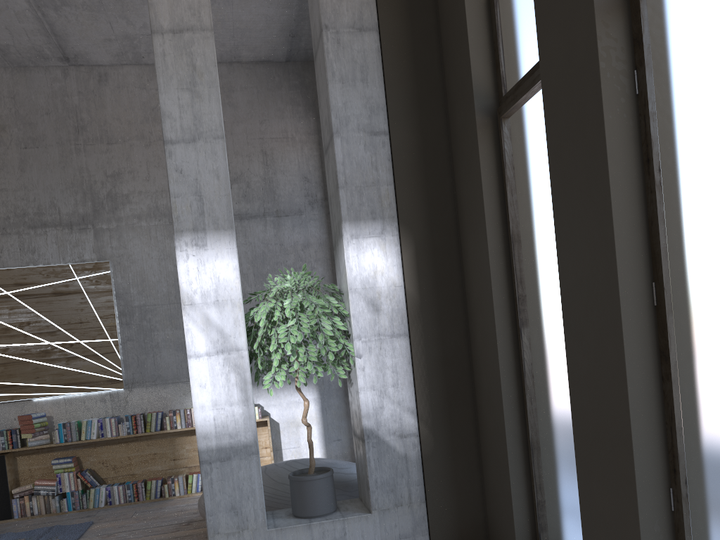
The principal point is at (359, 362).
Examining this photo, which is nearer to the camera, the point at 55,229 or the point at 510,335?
the point at 510,335

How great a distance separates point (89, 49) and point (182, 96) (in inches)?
145

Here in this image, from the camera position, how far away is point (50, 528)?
6286 millimetres

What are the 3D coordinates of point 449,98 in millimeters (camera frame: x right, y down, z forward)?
(637, -1881, 4380)

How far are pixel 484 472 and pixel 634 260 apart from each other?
2.21 m

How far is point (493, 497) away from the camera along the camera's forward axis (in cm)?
438

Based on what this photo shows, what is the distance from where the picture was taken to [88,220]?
285 inches

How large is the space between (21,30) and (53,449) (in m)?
4.51

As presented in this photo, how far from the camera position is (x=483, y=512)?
455 cm

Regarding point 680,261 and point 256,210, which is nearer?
point 680,261

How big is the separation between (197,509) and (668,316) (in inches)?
207

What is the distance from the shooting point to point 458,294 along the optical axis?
14.7 ft

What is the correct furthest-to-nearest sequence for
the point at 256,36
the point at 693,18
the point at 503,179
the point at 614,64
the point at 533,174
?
the point at 256,36 > the point at 503,179 > the point at 533,174 > the point at 614,64 > the point at 693,18

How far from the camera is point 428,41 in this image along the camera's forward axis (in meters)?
4.42

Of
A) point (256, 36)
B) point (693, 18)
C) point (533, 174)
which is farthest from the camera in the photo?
point (256, 36)

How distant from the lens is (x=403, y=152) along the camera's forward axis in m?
4.40

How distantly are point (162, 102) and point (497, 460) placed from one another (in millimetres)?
3303

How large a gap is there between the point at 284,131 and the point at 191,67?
3598 millimetres

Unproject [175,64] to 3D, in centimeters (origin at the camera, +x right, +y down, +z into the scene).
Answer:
(-123, -200, 412)

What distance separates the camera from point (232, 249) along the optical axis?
13.8 ft

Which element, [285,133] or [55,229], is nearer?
[55,229]

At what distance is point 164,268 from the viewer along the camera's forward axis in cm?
739

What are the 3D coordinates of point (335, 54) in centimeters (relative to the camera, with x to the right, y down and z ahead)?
(-17, -215, 431)
